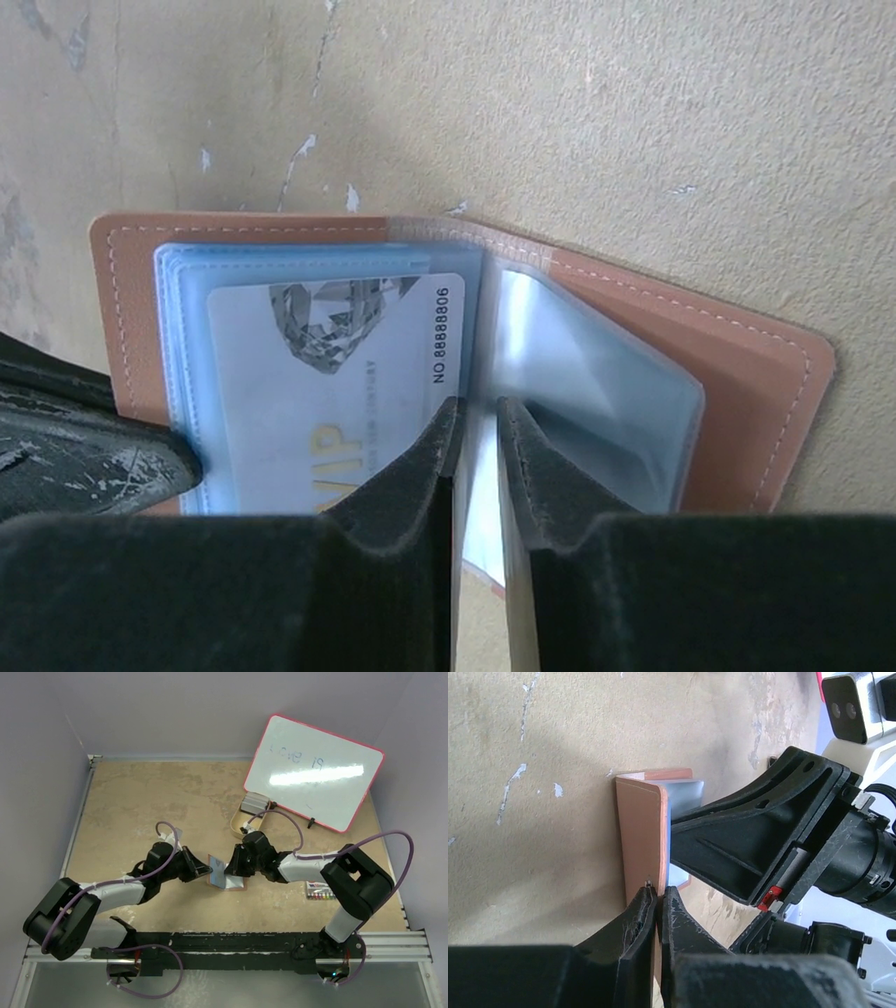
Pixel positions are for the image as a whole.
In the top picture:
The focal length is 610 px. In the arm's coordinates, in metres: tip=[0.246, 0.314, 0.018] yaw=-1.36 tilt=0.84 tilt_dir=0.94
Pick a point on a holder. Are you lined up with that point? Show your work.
Holder: pixel (755, 384)
Spot straight below the gripper: (492, 401)
Offset right in the picture ≈ 0.061 m
Offset up in the picture ≈ 0.017 m
Picture right, in the arm's axes = (cos(yaw), sin(yaw)) = (cos(-1.36), sin(-1.36)) = (0.209, -0.978)
Picture up, in the arm's axes = (-sin(yaw), cos(yaw)) = (0.978, 0.209)
Move = offset right × picture right + offset up × picture up = 0.061 × (0.209, -0.978) + 0.017 × (0.978, 0.209) = (0.029, -0.056) m
Target = tip + move = (0.246, 0.314) + (0.029, -0.056) = (0.275, 0.258) m
Distance to move = √(0.029² + (-0.056)²) = 0.063 m
Lined up (within 0.02 m)? 0.063 ≥ 0.02, so no
